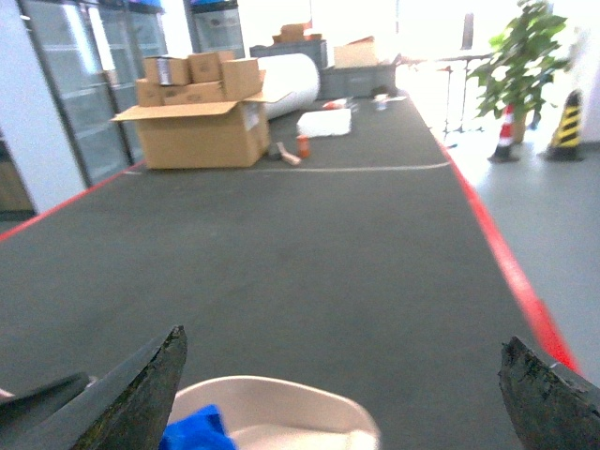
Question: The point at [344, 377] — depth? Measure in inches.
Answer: Close to 21.1 inches.

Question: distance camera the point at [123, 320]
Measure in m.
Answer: The camera is 0.698 metres from the point at [123, 320].

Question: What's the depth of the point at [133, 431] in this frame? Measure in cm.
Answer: 7.6 centimetres, roughly.

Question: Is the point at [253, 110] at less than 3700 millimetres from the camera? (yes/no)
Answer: yes

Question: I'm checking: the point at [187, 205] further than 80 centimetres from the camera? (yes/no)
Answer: yes

